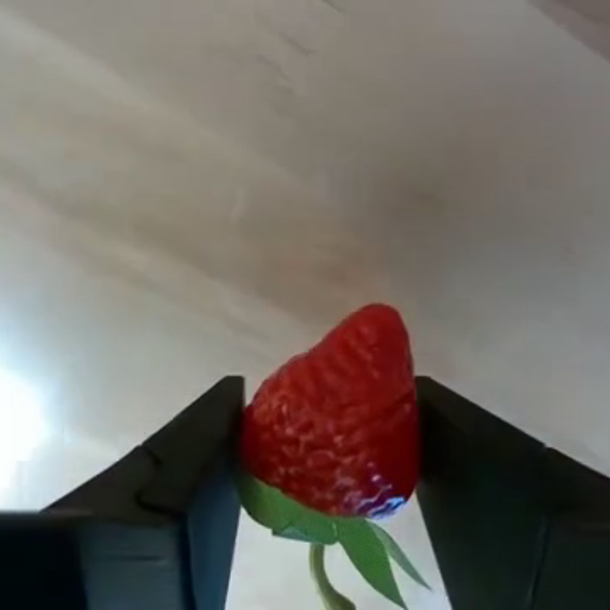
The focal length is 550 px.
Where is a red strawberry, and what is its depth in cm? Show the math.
Location: (332, 422)
Endpoints: (330, 332), (330, 514)
Size in pixels = 514 - 332 = 182 px
True size ≈ 2.9 cm
Distance from the camera = focal length * true size / size in pixels = 550 * 2.9 / 182 = 8.8 cm
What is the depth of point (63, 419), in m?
0.14
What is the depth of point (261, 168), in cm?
10.1
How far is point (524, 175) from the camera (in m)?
0.10
